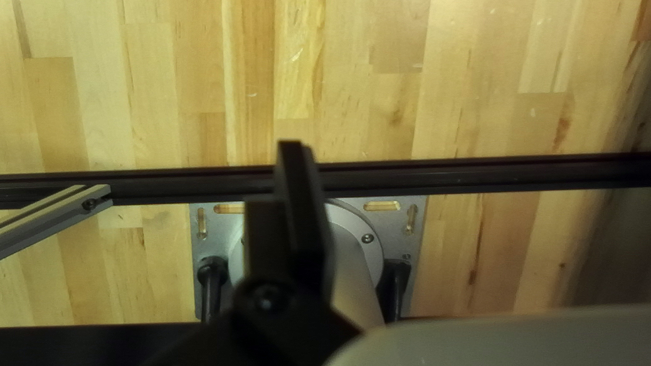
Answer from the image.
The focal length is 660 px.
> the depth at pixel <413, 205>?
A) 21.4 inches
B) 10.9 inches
A)
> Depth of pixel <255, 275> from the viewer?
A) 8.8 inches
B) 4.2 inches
B)
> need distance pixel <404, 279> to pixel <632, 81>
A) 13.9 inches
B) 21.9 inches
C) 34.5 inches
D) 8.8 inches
D)
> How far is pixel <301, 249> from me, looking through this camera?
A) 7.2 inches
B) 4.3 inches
B)
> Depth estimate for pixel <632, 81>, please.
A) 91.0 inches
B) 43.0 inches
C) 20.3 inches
C)
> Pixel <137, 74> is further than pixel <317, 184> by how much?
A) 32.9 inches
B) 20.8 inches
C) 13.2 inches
C)
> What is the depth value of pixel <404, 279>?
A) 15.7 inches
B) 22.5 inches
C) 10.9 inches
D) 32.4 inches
B)
